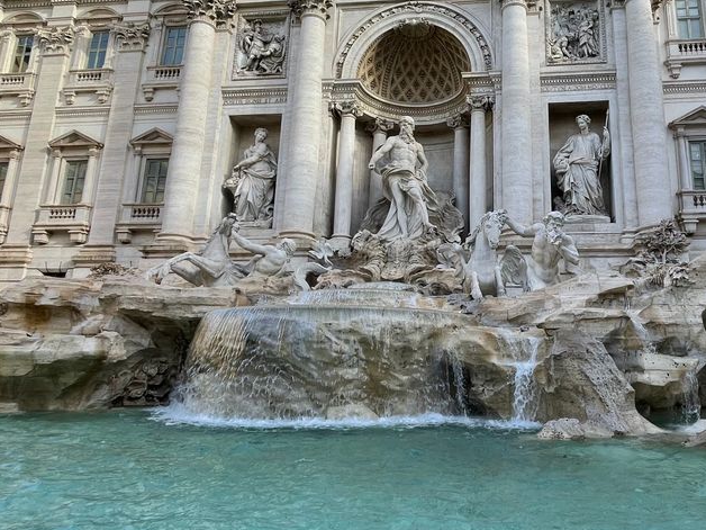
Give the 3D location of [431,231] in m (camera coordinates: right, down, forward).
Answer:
(2.10, -0.90, 15.78)

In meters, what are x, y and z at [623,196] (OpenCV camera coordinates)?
(7.45, -1.88, 15.76)

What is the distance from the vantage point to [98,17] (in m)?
22.7

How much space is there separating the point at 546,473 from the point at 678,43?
53.6 ft

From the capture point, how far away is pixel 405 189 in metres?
16.0

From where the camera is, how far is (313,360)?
29.0ft

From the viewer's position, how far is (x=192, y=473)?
18.1ft

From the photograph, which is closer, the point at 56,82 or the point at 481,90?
the point at 481,90

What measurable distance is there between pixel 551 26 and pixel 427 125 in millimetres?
4975

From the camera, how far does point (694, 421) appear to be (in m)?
8.06

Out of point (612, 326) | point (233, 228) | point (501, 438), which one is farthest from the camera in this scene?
point (233, 228)

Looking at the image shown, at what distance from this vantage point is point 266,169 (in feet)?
63.6

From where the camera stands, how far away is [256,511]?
4.28 metres

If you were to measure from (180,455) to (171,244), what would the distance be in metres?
13.1

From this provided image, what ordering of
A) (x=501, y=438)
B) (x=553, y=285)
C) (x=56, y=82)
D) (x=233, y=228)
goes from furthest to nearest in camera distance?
(x=56, y=82) > (x=233, y=228) > (x=553, y=285) > (x=501, y=438)

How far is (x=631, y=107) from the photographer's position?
15940 mm

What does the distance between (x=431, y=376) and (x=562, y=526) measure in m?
5.05

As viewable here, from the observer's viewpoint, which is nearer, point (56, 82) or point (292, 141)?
point (292, 141)

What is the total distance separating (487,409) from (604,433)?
1.93 m

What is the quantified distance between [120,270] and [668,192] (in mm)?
15242

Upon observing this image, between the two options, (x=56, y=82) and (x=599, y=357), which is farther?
(x=56, y=82)

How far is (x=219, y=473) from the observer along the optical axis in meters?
5.48

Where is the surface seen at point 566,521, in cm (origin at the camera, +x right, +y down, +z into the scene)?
(135, 160, 377)
